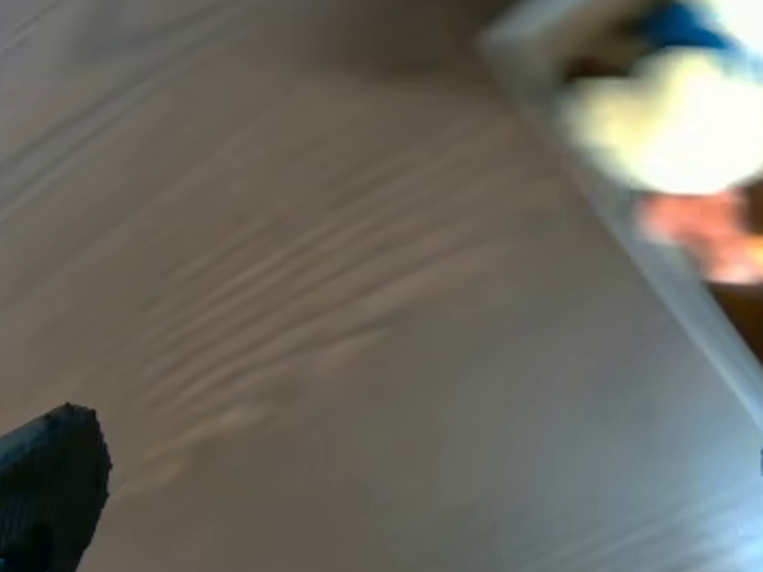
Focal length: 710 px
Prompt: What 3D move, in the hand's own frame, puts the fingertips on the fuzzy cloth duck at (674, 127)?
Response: right: 3.7 in / down: 0.9 in / forward: 7.1 in

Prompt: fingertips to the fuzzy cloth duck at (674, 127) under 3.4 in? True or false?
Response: false

